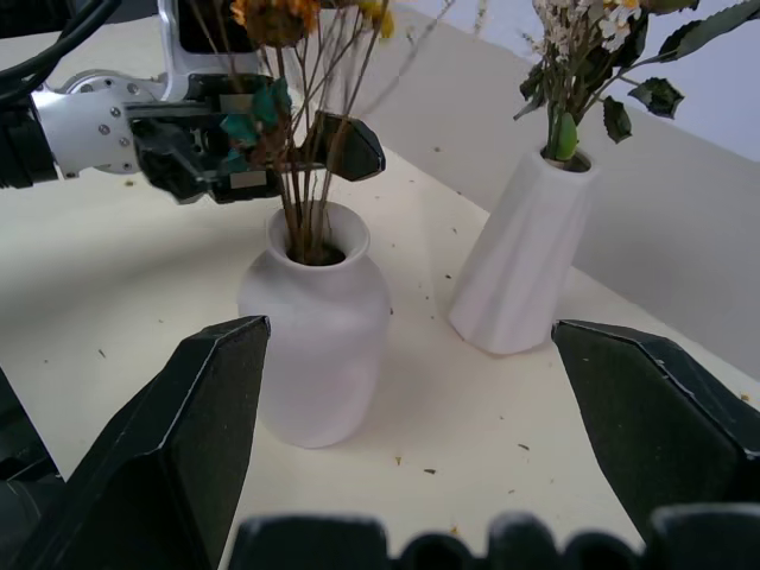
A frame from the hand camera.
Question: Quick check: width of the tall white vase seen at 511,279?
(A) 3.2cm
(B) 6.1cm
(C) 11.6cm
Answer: (B) 6.1cm

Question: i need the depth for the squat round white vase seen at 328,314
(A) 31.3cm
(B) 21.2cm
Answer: (B) 21.2cm

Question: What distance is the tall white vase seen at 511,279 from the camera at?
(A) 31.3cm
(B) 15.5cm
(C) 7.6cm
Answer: (A) 31.3cm

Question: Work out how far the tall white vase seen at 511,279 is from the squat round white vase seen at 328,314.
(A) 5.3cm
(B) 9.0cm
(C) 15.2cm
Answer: (C) 15.2cm

